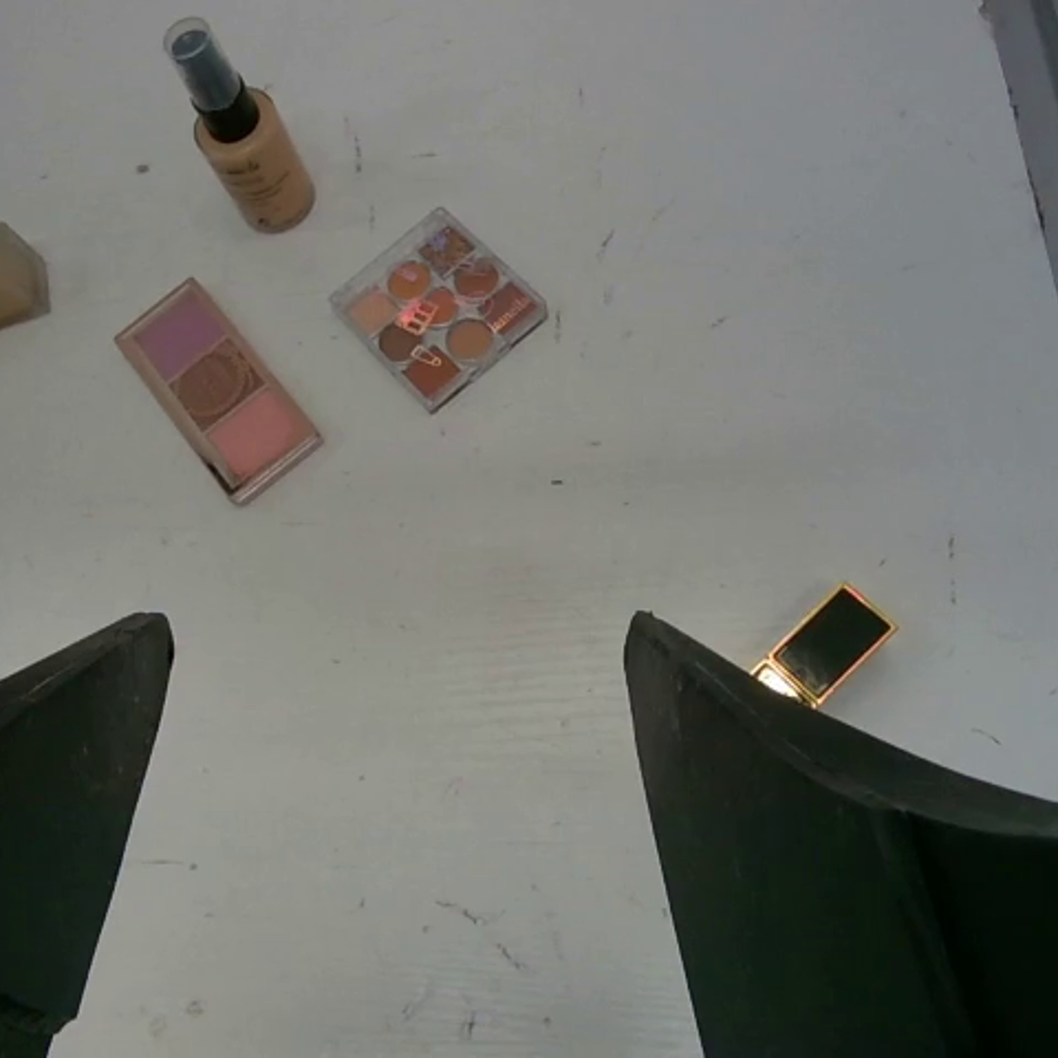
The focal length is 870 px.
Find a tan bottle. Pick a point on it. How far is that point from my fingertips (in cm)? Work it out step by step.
Where the fingertips would meet: pixel (396, 638), depth ≈ 14.9 cm
Tan bottle: pixel (243, 137), depth ≈ 35.1 cm
Ahead = object depth - fingertip depth = 35.1 - 14.9 = 20.2 cm
Right of the fingertips ≈ -7.1 cm
Down from the fingertips ≈ -18.2 cm
Total distance = √(ahead² + right² + down²) = √(20.2² + (-7.1)² + (-18.2)²) = 28.1 cm
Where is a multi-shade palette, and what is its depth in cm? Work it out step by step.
Pixel: (439, 307)
Edges: (379, 358), (496, 258)
Size in the image = √((496 - 379)² + (358 - 258)²) = 154 px
Actual size ≈ 6.6 cm
Depth = focal length × actual size / size in the image = 870 × 6.6 / 154 = 37.3 cm
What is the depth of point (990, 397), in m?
0.31
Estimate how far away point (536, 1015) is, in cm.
28.5
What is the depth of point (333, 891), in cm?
31.0
